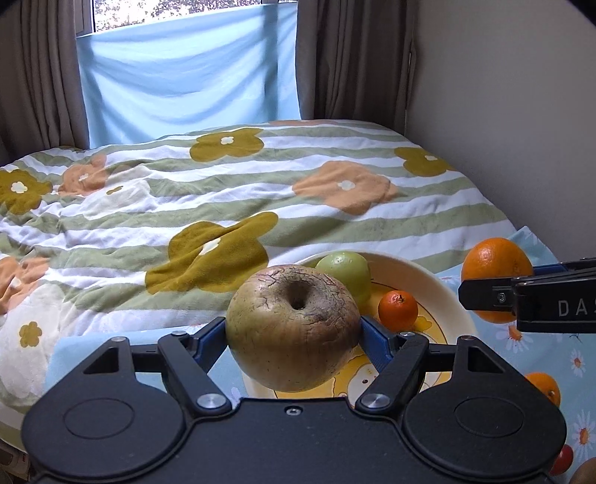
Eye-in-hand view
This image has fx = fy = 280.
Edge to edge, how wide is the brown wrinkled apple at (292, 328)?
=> 0.064 meters
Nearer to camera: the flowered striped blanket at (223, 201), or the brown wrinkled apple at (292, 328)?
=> The brown wrinkled apple
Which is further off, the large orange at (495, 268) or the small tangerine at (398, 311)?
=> The small tangerine
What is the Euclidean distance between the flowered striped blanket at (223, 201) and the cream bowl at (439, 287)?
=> 0.590 meters
